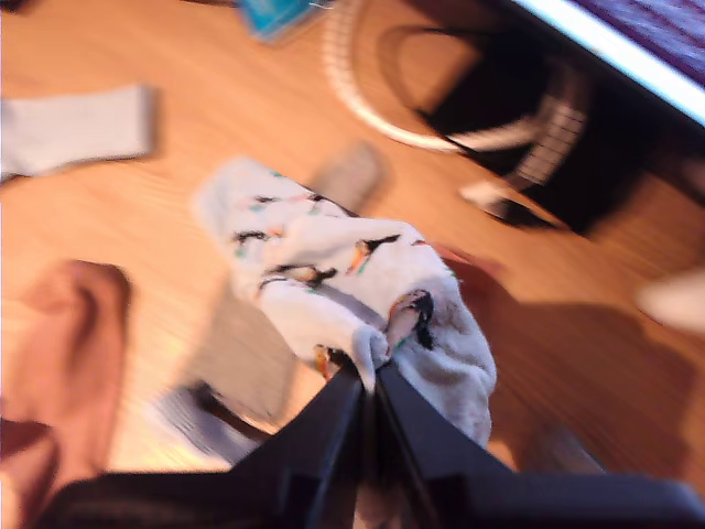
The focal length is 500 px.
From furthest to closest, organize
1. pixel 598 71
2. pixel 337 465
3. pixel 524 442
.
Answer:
pixel 524 442, pixel 598 71, pixel 337 465

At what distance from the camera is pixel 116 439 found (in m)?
0.37

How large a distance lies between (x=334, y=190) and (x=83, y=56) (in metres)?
0.26

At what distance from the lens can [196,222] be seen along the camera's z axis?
41.0 centimetres

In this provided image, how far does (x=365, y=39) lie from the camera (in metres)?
0.46

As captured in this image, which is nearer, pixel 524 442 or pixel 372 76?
pixel 524 442

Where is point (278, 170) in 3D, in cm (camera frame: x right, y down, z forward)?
(-7.0, -8.2, 42.4)

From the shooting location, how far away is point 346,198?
397 mm

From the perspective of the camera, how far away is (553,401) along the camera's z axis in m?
0.38

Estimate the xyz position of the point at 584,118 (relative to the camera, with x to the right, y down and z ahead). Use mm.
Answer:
(191, -126, 427)

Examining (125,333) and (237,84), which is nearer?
(125,333)

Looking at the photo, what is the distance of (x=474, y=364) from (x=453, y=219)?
29.5 cm

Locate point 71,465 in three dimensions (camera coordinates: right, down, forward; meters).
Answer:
(-0.210, 0.144, 0.363)

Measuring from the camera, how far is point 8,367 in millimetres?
380

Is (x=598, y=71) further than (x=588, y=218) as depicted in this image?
No

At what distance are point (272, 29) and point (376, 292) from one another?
389 mm

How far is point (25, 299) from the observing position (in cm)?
35.7

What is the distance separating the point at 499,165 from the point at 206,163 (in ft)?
0.81

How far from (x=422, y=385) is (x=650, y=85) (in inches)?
11.21

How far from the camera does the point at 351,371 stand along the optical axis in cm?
11.7

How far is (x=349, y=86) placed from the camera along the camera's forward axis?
0.44 metres

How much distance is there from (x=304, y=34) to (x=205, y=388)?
32.1 cm

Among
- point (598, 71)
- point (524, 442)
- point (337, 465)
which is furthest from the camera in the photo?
point (524, 442)
